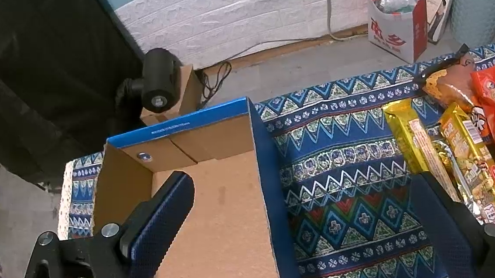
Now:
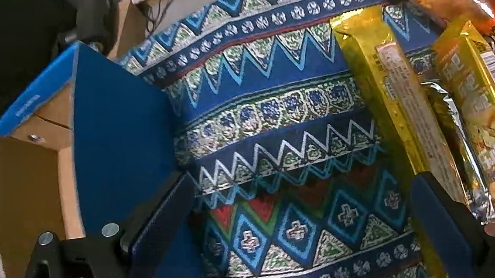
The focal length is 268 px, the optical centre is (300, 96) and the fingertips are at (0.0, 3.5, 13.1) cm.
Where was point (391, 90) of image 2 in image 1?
[416, 144]
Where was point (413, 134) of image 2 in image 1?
[428, 165]
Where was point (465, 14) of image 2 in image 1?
[457, 101]
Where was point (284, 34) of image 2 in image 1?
[355, 112]
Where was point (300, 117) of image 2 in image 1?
[366, 158]
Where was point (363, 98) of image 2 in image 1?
[400, 149]
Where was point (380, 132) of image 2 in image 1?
[410, 167]
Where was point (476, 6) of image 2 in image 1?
[463, 97]
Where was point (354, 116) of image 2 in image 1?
[395, 159]
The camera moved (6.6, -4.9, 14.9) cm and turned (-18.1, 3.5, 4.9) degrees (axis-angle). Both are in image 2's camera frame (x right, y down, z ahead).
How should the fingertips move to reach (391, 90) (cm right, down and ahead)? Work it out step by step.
In image 1: (416, 144)
Lens distortion: too large to triangulate
Estimated depth: about 16.8 cm
Right of the camera: about 5.9 cm
Down from the camera: about -0.3 cm
From the fingertips = (right, down, depth) - fingertips = (5.9, -0.3, 16.8) - (0.0, 3.5, 13.1) = (5.9, -3.8, 3.7) cm
Between the fingers? no
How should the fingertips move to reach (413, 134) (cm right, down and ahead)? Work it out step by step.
In image 1: (428, 165)
Lens distortion: too large to triangulate
Estimated depth: about 15.8 cm
Right of the camera: about 7.2 cm
Down from the camera: about 2.5 cm
From the fingertips = (right, down, depth) - fingertips = (7.2, 2.5, 15.8) - (0.0, 3.5, 13.1) = (7.2, -1.0, 2.7) cm
Between the fingers? no
